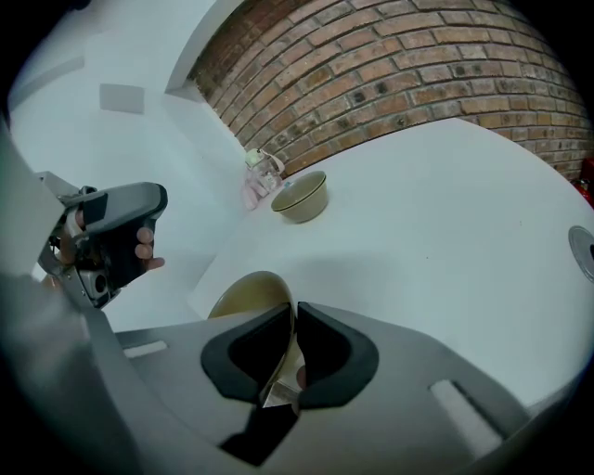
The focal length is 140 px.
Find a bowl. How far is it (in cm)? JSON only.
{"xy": [303, 198], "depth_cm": 20.8}
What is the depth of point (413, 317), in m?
0.080
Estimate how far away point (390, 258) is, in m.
0.128
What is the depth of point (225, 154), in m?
0.518
